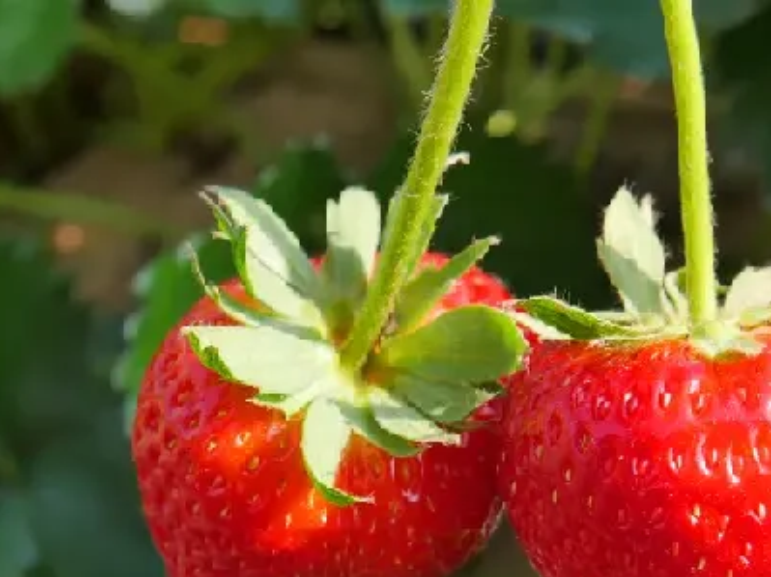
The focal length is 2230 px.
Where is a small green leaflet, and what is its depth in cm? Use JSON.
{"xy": [634, 253], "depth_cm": 17.8}
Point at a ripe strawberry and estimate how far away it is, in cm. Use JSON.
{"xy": [723, 498], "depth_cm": 17.0}
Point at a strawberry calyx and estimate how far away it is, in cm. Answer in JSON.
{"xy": [669, 303], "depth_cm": 17.8}
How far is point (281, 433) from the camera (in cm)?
18.2
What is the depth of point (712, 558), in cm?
17.2
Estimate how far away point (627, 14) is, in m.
0.24
